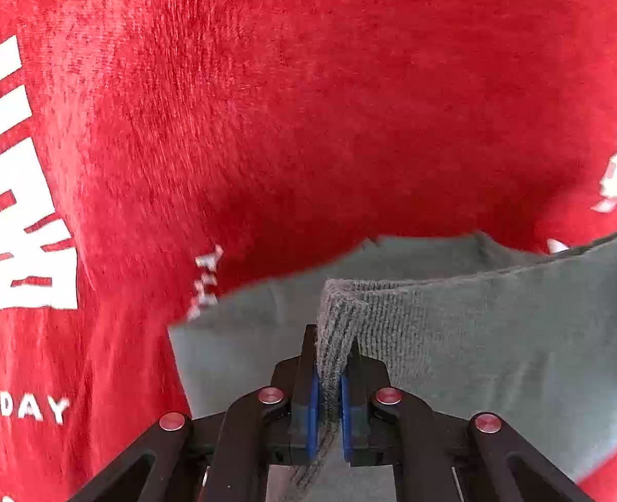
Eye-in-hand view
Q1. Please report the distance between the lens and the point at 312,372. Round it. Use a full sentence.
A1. The point at 312,372 appears at a camera distance of 9 cm.

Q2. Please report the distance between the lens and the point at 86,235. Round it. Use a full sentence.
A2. The point at 86,235 appears at a camera distance of 27 cm.

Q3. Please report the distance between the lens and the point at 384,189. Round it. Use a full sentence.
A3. The point at 384,189 appears at a camera distance of 26 cm.

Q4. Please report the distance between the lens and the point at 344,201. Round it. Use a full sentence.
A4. The point at 344,201 appears at a camera distance of 26 cm.

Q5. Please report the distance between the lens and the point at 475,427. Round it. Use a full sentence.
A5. The point at 475,427 appears at a camera distance of 6 cm.

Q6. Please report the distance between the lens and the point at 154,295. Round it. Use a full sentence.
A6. The point at 154,295 appears at a camera distance of 29 cm.

